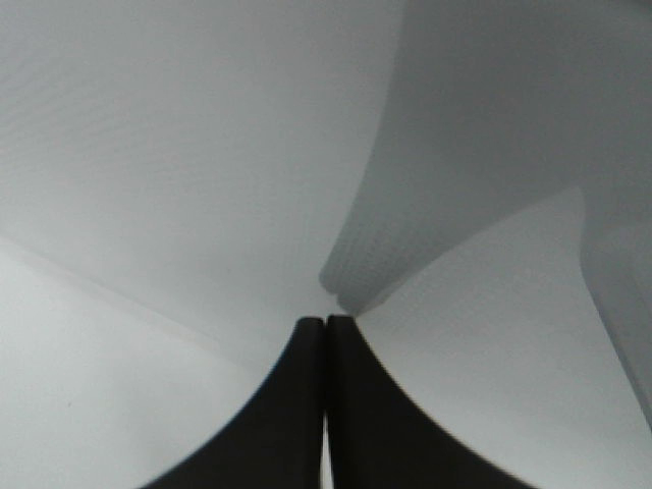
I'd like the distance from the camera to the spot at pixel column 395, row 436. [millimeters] I'd estimate 71 millimeters.
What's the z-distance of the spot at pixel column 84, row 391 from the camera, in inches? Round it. Somewhere near 10 inches.
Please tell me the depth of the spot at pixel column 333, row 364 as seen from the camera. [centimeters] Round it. Depth: 10 centimeters.
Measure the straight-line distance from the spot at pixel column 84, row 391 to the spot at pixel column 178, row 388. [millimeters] ~45 millimeters
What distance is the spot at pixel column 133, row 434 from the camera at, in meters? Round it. Approximately 0.24 meters.
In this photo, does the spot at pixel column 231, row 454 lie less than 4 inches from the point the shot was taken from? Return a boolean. true
